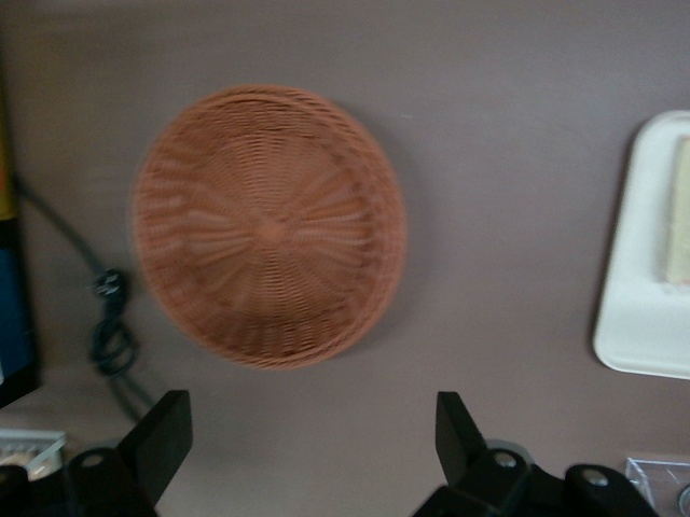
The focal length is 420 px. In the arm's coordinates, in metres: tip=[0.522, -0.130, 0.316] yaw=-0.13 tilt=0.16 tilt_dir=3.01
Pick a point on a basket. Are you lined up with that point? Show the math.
Basket: at (272, 231)
Spot straight below the gripper: (377, 270)
Gap right in the image ≈ -0.120 m
Gap up in the image ≈ 0.038 m
Image right, in the arm's axes = (cos(yaw), sin(yaw)) = (cos(-0.13), sin(-0.13)) = (0.992, -0.130)
Image up, in the arm's axes = (-sin(yaw), cos(yaw)) = (0.130, 0.992)
Move = gap right * image right + gap up * image up = -0.120 * (0.992, -0.130) + 0.038 * (0.130, 0.992) = (-0.114, 0.053) m
New position = tip + move = (0.522, -0.130) + (-0.114, 0.053) = (0.408, -0.077) m
Length of the move = sqrt((-0.114)^2 + 0.053^2) = 0.126 m
Lined up (within 0.02 m)? 0.126 >= 0.02, so no
